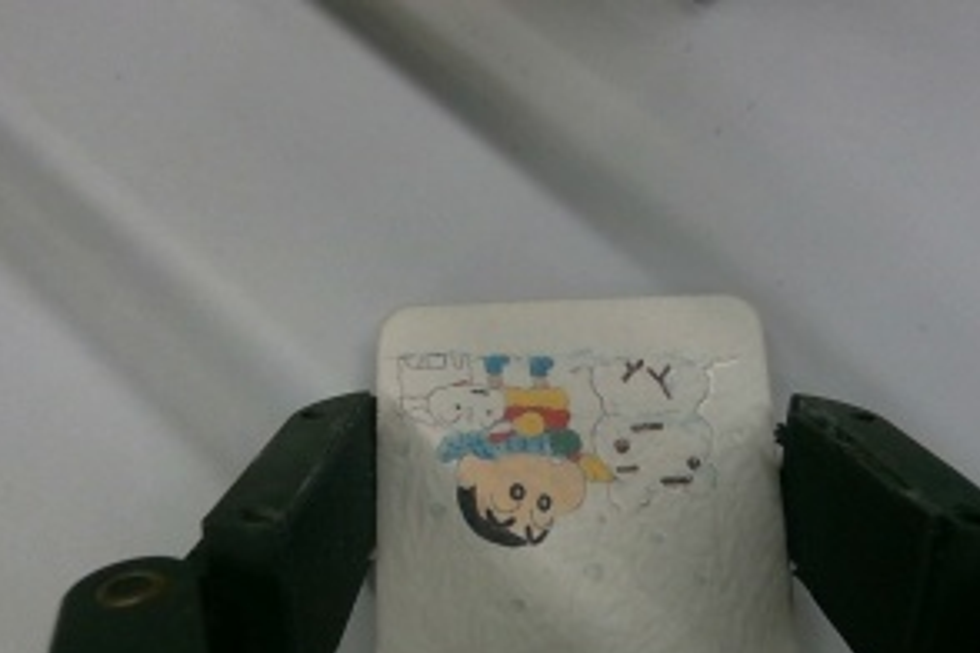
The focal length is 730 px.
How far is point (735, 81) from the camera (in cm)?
12.9
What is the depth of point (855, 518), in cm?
7.7
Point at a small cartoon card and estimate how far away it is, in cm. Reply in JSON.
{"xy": [585, 574], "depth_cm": 8.7}
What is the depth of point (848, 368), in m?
0.117
